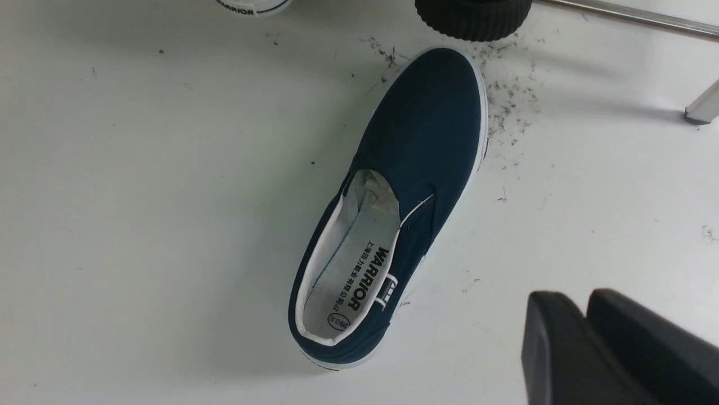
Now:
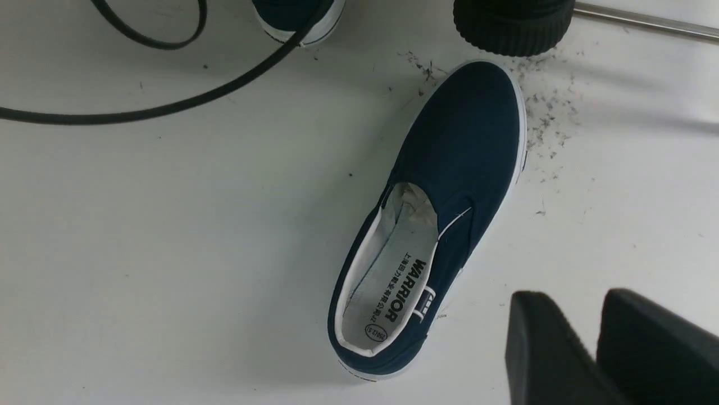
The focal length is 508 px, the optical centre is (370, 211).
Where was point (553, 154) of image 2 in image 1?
[513, 141]
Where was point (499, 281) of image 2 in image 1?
[461, 268]
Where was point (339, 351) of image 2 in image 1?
[300, 341]
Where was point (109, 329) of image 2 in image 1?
[62, 324]
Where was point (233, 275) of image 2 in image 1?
[192, 267]
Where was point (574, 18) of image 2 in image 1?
[534, 3]
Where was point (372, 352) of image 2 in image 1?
[333, 341]
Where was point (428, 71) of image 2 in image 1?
[391, 57]
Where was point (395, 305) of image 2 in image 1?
[358, 293]
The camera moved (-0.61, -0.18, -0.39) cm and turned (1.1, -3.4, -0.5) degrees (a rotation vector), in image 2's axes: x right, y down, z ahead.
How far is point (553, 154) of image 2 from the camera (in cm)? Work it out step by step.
Same point in image 1: (513, 141)
Lens distortion: small
Corrected for the turn = (513, 141) rotated by (-1.1, 3.4, 0.5) degrees = (546, 151)
Shift in x = 546 - 553 = -7 px, too small to triangulate
Estimated depth ≈ 44.1 cm
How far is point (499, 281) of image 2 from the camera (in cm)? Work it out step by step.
Same point in image 1: (461, 268)
Lens distortion: small
Corrected for the turn = (461, 268) rotated by (-1.1, 3.4, 0.5) degrees = (492, 280)
Shift in x = 492 - 499 = -7 px, too small to triangulate
Estimated depth ≈ 40.6 cm
